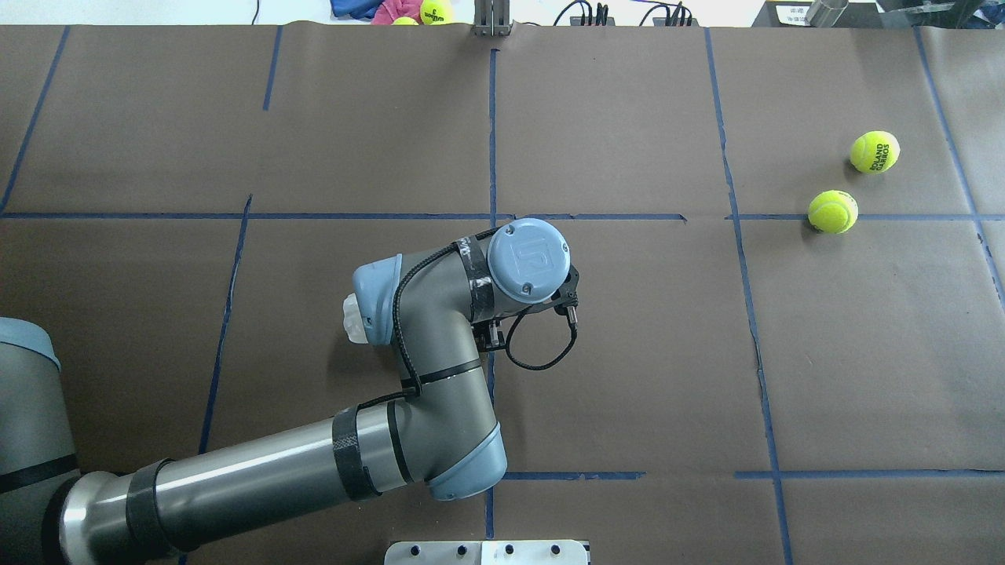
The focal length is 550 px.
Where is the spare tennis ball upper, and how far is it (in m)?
(432, 12), 1.123 m
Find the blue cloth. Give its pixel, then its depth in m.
(363, 9), 1.175 m
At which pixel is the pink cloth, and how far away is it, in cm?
(389, 10), 115.9 cm
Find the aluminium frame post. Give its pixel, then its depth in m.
(491, 17), 0.990 m
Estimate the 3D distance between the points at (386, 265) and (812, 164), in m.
0.797
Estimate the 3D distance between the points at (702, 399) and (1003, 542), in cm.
42.5
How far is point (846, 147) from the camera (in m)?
0.942
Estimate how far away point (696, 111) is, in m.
0.975
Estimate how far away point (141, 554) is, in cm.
44.6
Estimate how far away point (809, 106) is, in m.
0.980
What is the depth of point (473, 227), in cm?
89.1
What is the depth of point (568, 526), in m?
0.735
